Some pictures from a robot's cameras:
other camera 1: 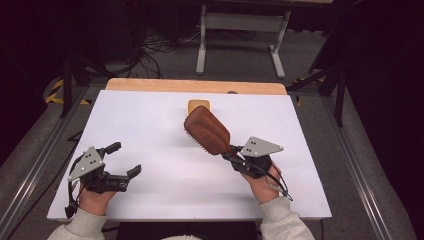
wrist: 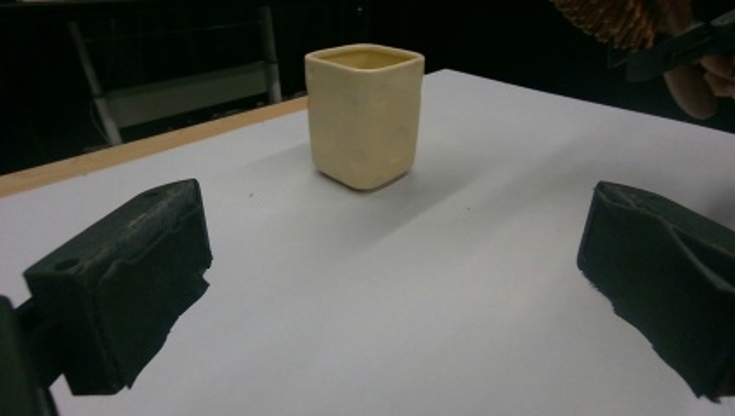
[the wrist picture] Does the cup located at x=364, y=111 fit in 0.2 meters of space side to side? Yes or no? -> Yes.
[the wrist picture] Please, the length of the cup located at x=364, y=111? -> About 0.141 meters.
